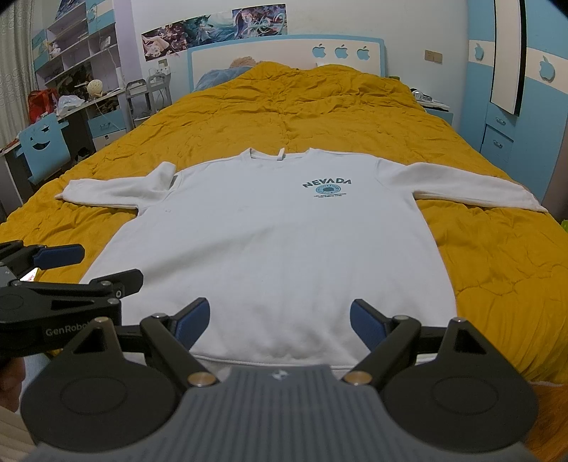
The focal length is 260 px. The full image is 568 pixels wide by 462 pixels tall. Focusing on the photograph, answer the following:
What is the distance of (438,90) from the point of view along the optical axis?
1.715 metres

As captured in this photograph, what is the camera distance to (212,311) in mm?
270

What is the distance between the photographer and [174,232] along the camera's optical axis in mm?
405

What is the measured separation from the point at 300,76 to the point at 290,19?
0.707 meters

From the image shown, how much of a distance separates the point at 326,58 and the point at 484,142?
1.407m

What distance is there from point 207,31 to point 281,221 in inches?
84.09

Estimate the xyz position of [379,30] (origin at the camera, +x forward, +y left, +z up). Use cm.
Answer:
(148.9, -76.9, 163.4)

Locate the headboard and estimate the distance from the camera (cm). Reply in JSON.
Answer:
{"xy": [284, 53], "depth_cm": 167.8}

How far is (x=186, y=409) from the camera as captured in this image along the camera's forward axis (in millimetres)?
45

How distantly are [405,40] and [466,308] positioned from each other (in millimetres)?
2225

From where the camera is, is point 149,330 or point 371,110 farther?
point 371,110

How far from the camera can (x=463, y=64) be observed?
1504 mm

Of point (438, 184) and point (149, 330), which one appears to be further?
point (438, 184)

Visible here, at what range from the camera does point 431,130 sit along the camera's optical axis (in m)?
0.842

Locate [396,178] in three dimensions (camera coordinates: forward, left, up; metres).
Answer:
(0.491, -0.233, 0.124)

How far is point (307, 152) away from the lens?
2.172 ft

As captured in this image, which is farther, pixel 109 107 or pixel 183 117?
pixel 109 107

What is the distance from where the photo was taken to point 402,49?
155.6 cm
